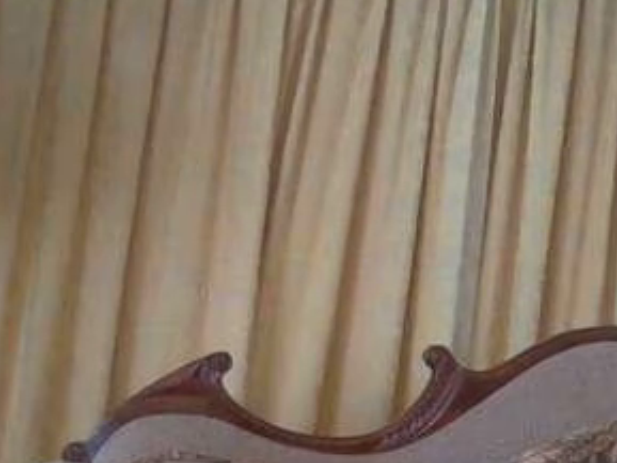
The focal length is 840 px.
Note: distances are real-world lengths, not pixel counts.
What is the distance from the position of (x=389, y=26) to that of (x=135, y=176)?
3.070 feet

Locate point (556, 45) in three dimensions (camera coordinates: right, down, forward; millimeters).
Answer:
(822, -611, 2828)

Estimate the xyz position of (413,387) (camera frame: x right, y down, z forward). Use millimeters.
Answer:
(331, 493, 2616)

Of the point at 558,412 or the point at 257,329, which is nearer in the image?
the point at 558,412

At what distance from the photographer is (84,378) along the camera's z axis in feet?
8.48

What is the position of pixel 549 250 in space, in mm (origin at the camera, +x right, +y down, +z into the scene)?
(806, 65, 2785)

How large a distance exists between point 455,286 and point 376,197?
0.38m

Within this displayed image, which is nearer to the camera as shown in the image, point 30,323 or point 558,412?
point 558,412

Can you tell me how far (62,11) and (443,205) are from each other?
1303 mm

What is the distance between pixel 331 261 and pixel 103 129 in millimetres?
806

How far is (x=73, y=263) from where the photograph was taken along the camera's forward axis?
2.61 m

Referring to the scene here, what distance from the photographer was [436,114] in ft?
9.03

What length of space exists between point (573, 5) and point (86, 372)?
1.98 m

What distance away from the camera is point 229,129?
2689 mm

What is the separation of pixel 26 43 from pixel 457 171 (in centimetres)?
137.3

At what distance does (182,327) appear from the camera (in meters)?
2.64

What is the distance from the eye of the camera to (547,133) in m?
2.80

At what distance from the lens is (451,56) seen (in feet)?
9.09

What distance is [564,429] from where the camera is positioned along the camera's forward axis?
6.755ft

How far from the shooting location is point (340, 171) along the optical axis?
2.71 metres
